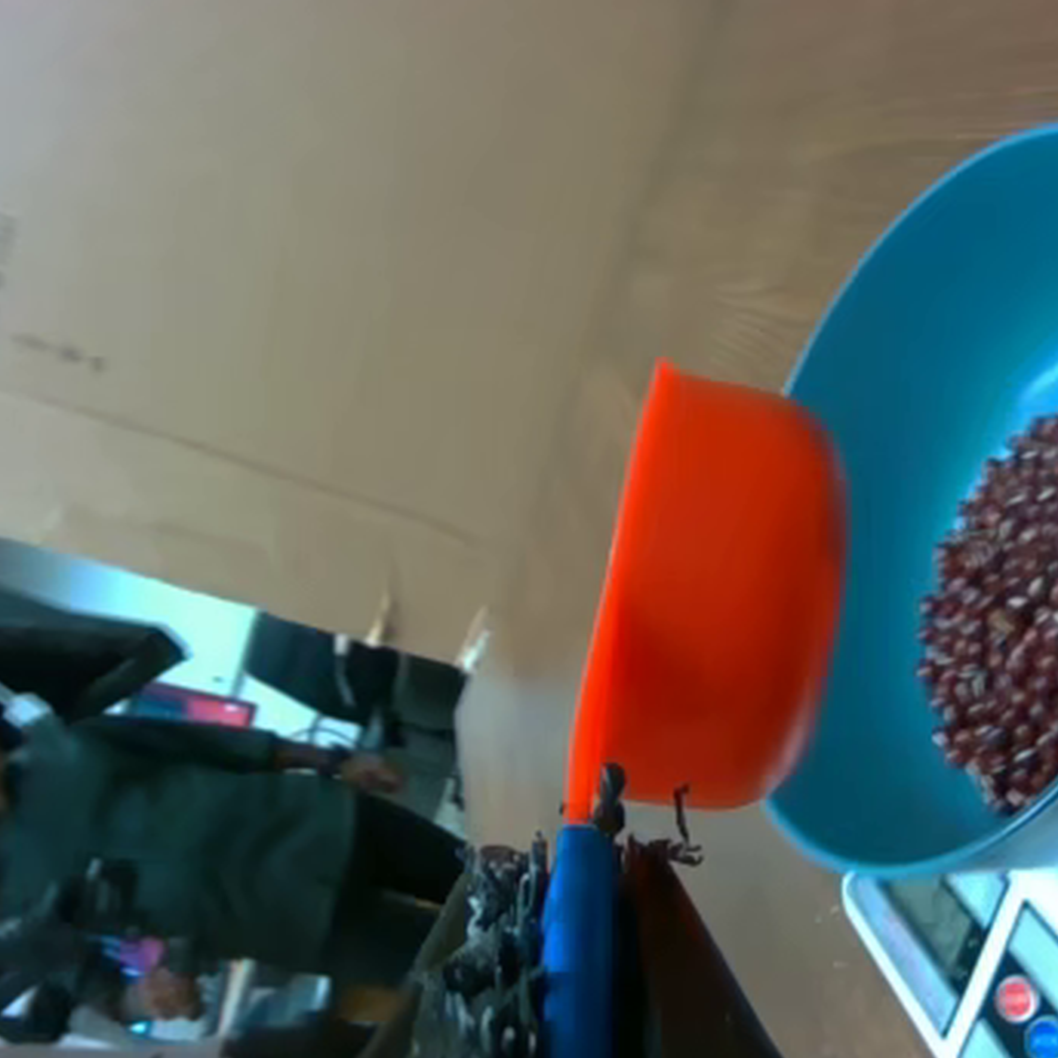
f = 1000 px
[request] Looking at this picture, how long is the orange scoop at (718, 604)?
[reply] 53 mm
